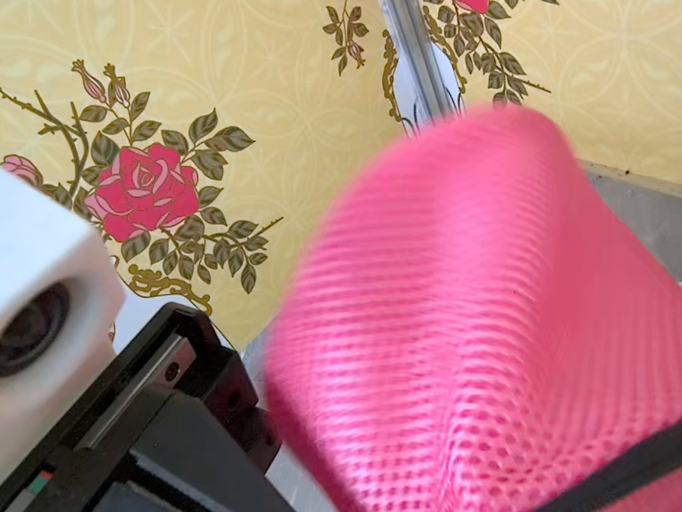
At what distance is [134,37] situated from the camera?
599 mm

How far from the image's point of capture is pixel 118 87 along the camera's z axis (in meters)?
0.602

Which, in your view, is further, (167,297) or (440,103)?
(440,103)

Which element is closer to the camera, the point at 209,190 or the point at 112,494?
the point at 112,494

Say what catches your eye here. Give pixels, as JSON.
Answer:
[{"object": "bag", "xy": [499, 344]}]

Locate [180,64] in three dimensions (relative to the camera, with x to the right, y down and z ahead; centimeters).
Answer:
(-18.4, -20.4, 63.5)

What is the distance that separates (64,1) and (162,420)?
1.787 ft

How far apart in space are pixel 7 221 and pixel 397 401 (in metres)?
0.092

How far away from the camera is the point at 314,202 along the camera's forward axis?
0.808 meters

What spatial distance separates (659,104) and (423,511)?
0.609 m

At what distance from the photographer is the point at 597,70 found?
23.93 inches

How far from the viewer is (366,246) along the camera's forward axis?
15.1 centimetres

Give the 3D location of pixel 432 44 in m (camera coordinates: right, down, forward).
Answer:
(0.144, -0.296, 0.806)

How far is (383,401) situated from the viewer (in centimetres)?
13.3

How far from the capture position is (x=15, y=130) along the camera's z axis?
55.8cm

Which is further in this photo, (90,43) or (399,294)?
(90,43)

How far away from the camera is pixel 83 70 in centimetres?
57.8

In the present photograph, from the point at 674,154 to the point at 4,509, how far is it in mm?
689
